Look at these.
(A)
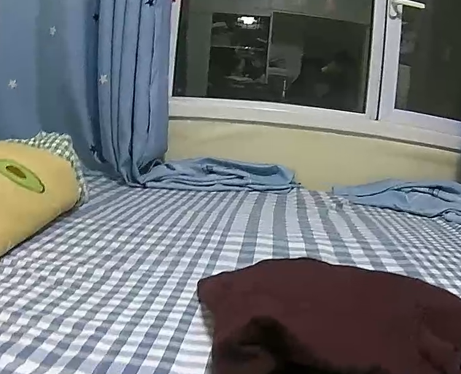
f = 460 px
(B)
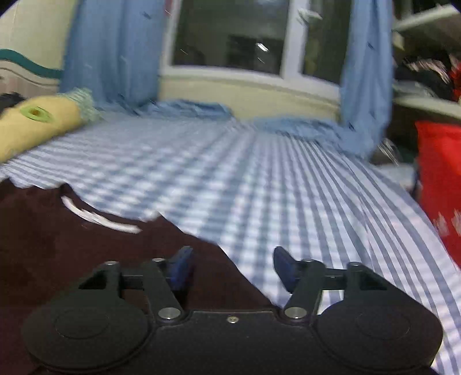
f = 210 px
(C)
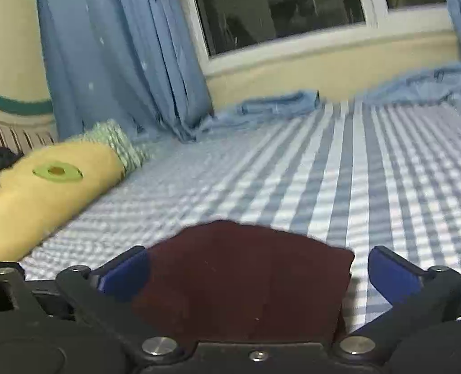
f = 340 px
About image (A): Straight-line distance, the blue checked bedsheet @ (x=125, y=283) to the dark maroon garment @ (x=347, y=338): 0.39 m.
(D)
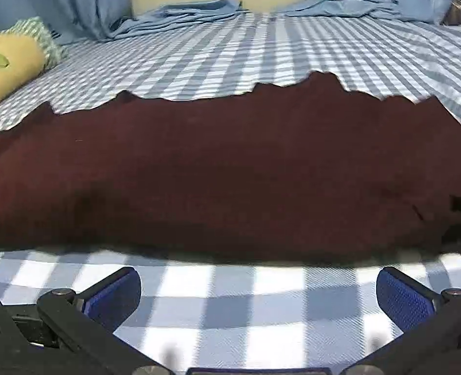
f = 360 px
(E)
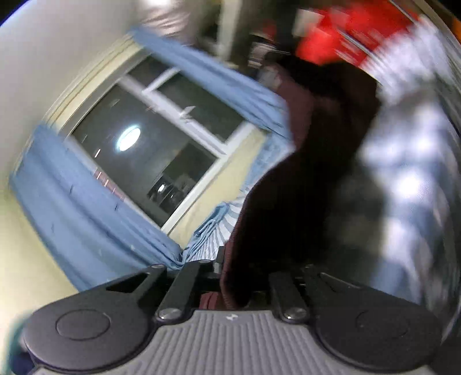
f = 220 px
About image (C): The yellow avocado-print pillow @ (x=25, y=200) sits 0.74 m from the camera.
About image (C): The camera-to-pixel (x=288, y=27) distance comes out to 1.41 m.
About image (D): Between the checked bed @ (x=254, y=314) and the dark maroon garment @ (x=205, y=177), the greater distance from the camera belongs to the dark maroon garment.
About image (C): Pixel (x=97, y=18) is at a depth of 1.44 m.
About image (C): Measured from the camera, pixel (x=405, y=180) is 0.54 m away.
